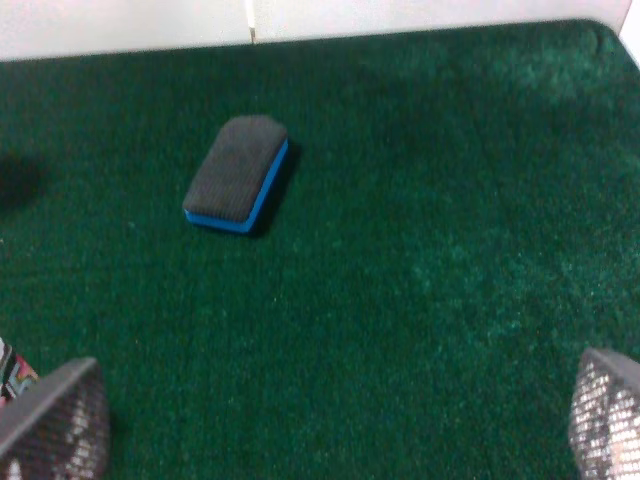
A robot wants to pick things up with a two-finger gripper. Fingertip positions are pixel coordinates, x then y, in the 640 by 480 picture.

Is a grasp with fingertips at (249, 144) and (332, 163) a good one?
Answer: No

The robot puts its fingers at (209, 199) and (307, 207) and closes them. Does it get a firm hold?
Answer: No

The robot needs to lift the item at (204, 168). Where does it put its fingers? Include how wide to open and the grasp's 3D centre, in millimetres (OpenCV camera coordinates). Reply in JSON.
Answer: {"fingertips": [[191, 179], [285, 189]], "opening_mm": 81, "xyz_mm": [-67, -50, 506]}

